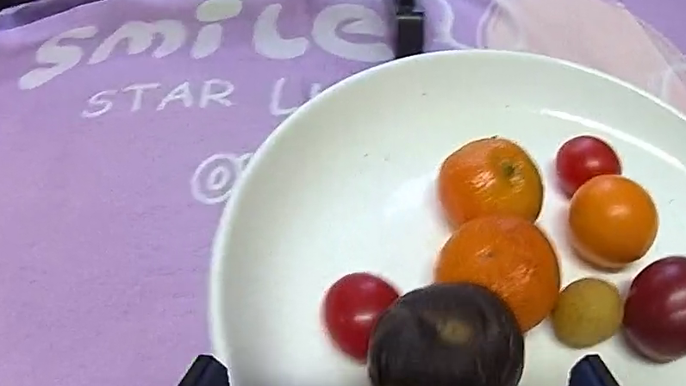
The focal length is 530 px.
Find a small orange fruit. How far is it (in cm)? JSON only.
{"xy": [489, 176], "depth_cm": 20.0}
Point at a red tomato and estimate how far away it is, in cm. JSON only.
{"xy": [359, 296], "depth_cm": 17.0}
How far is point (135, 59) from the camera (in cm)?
27.7
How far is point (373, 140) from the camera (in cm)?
23.6
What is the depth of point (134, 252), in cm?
20.5
